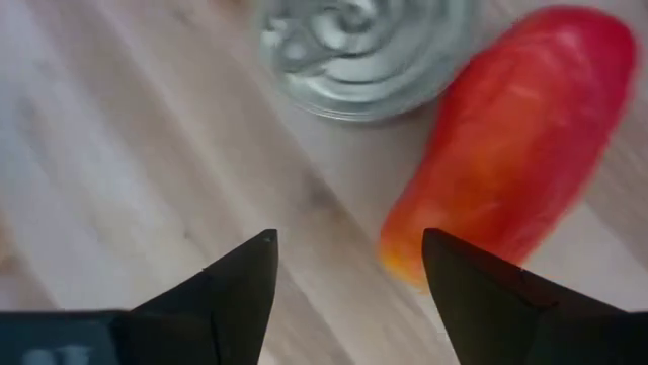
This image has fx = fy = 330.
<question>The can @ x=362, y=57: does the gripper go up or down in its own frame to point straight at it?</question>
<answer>To aim directly at the can @ x=362, y=57, the end effector must shift, in its own frame, up.</answer>
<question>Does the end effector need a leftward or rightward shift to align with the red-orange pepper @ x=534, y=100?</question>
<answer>I'd say right.</answer>
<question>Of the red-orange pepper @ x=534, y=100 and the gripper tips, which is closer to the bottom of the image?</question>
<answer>The gripper tips are closer to the bottom edge than the red-orange pepper @ x=534, y=100.</answer>
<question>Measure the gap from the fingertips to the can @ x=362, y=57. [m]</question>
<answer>approx 0.068 m</answer>
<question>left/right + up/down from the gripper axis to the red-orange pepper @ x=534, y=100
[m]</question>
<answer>It's 0.055 m to the right and 0.046 m up.</answer>
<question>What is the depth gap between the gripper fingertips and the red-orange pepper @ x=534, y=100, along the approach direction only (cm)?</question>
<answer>Still 0.8 cm.</answer>
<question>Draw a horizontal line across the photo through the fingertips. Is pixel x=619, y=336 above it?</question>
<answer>No.</answer>
